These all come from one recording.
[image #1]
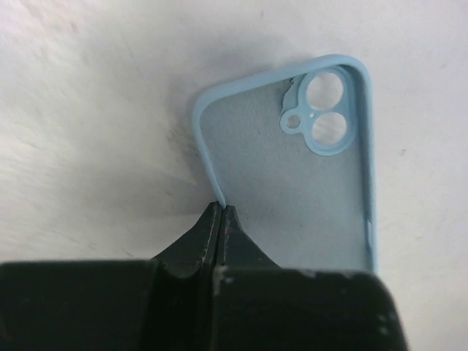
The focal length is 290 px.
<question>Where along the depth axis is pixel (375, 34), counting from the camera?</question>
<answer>14.3 cm</answer>
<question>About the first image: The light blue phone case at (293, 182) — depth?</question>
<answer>15.7 cm</answer>
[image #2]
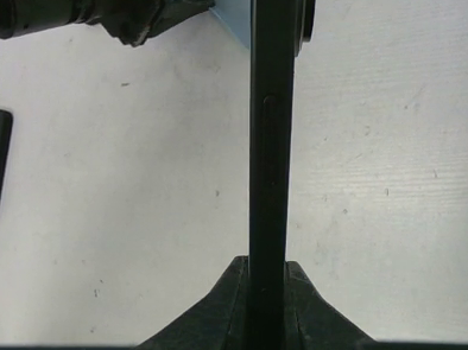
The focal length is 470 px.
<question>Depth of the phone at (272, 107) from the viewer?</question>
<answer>8.7 cm</answer>
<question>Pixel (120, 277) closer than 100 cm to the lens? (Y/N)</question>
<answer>Y</answer>
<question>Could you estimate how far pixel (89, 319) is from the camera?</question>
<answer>53.7 cm</answer>
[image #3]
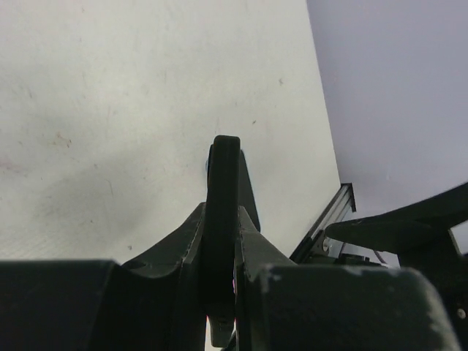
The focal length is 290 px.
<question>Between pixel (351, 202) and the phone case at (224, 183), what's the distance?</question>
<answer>78.9 cm</answer>
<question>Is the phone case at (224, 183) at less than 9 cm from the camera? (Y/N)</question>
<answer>N</answer>
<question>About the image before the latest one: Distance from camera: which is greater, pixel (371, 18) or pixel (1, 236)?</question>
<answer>pixel (1, 236)</answer>
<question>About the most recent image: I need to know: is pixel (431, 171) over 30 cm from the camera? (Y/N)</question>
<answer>Y</answer>
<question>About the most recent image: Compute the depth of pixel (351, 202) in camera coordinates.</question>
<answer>82.3 cm</answer>
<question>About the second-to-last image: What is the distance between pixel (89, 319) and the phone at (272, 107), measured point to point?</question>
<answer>51.3 cm</answer>
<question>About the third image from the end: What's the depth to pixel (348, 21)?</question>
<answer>13.6 cm</answer>
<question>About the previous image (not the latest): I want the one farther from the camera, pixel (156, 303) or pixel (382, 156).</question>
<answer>pixel (156, 303)</answer>
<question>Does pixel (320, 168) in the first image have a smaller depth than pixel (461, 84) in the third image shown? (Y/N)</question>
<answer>Y</answer>
